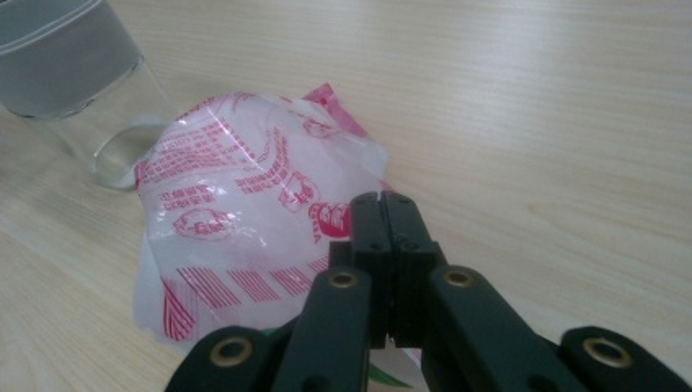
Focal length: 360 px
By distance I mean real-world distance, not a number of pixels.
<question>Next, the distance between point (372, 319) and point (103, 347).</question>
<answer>It comes to 17.2 centimetres.</answer>
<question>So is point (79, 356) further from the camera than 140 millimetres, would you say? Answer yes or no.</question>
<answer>yes</answer>
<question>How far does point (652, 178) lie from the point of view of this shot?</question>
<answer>Roughly 19.1 centimetres from the viewpoint.</answer>
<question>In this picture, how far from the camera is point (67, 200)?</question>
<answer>It's 25.6 centimetres away.</answer>
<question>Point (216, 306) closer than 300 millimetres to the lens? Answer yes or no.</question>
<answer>yes</answer>
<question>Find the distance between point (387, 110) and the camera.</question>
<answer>26.4 centimetres.</answer>
